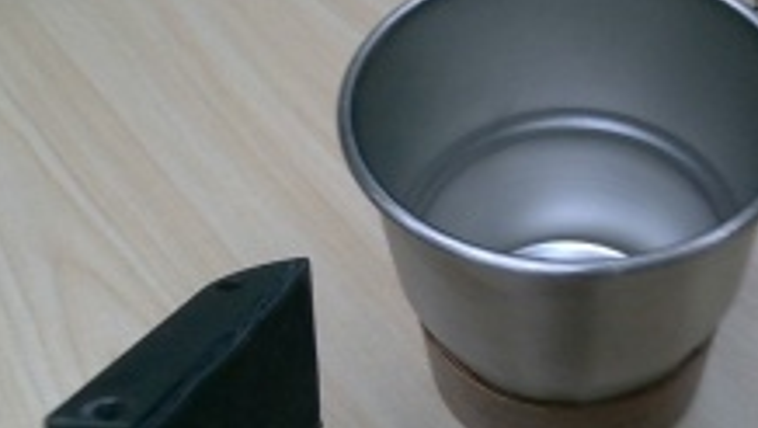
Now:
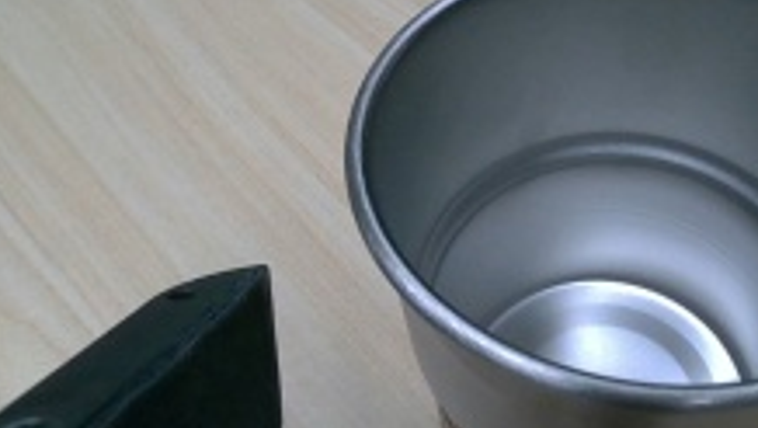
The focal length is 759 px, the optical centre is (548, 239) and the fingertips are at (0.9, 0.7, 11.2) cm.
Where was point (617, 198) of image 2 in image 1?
[577, 165]
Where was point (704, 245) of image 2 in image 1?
[642, 199]
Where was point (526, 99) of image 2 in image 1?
[493, 79]
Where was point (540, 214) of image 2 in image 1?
[514, 180]
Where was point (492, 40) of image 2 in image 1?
[462, 30]
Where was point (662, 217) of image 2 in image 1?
[610, 180]
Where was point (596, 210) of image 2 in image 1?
[561, 176]
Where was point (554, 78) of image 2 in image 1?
[517, 62]
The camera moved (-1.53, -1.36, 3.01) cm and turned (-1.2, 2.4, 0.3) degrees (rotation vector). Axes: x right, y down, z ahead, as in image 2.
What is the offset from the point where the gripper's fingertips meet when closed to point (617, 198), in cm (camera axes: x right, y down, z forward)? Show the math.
Same point in image 1: (577, 165)
Lens distortion: small
With the camera's turn undone = (577, 165) rotated by (1.2, -2.4, -0.3) degrees = (545, 149)
Shift in x = 545 - 617 = -72 px
Pixels from centre = 545 - 548 = -3 px
Depth = (focal length * move right - pixels from centre * move ahead) / shift = (759 * (-1.53) - (-3) * 3.01) / (-72) = (-1161.27 - (-9.03)) / (-72) = -1152.24 / (-72) = 16.0 cm
Right of the camera = (x - centre x) * depth / focal length = (617 - 548) * 16.0 / 759 = 1.5 cm
Down from the camera = (y - centre y) * depth / focal length = (198 - 239) * 16.0 / 759 = -0.9 cm
Offset = (right, down, depth) - fingertips = (1.5, -0.9, 16.0) - (0.9, 0.7, 11.2) = (0.6, -1.6, 4.8) cm
Between the fingers? no
